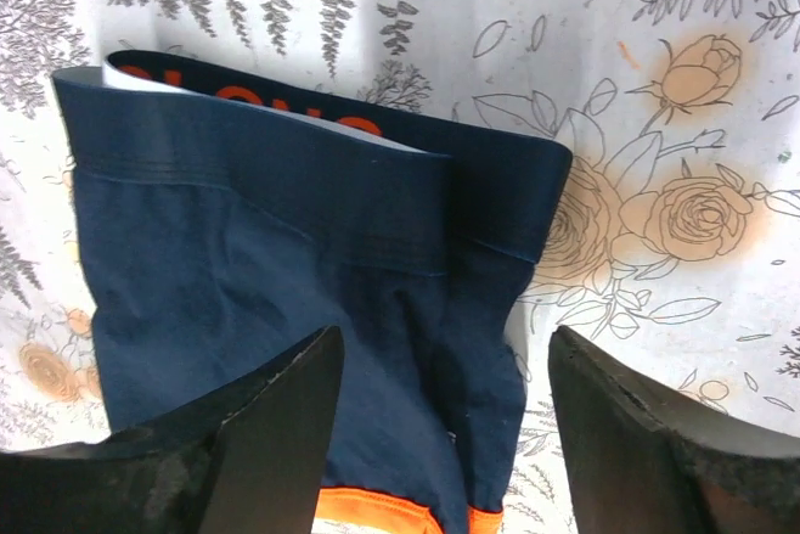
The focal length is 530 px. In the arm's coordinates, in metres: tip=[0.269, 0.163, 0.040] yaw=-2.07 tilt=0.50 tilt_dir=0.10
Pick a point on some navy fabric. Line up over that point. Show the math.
Navy fabric: at (271, 228)
Where the gripper would land: (465, 297)
Offset right in the image ~ -0.061 m
Offset up in the image ~ 0.022 m
Image right, in the arm's axes = (cos(yaw), sin(yaw)) = (cos(-2.07), sin(-2.07)) = (-0.479, -0.878)
Image up, in the arm's axes = (-sin(yaw), cos(yaw)) = (0.878, -0.479)
Move = offset right * image right + offset up * image up = -0.061 * (-0.479, -0.878) + 0.022 * (0.878, -0.479) = (0.049, 0.043) m
Goal = tip + move = (0.269, 0.163) + (0.049, 0.043) = (0.318, 0.206) m
Length of the move = sqrt(0.049**2 + 0.043**2) = 0.065 m
Lined up before moving (within 0.02 m)? 0.065 >= 0.02, so no
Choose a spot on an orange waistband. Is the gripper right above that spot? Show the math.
Orange waistband: at (353, 506)
Where the gripper would land: (465, 297)
Offset right in the image ~ -0.051 m
Offset up in the image ~ -0.115 m
Image right, in the arm's axes = (cos(yaw), sin(yaw)) = (cos(-2.07), sin(-2.07)) = (-0.479, -0.878)
Image up, in the arm's axes = (-sin(yaw), cos(yaw)) = (0.878, -0.479)
Move = offset right * image right + offset up * image up = -0.051 * (-0.479, -0.878) + (-0.115) * (0.878, -0.479) = (-0.077, 0.100) m
Goal = tip + move = (0.269, 0.163) + (-0.077, 0.100) = (0.192, 0.263) m
Length of the move = sqrt((-0.077)**2 + 0.100**2) = 0.126 m
Lined up (within 0.02 m)? 0.126 >= 0.02, so no
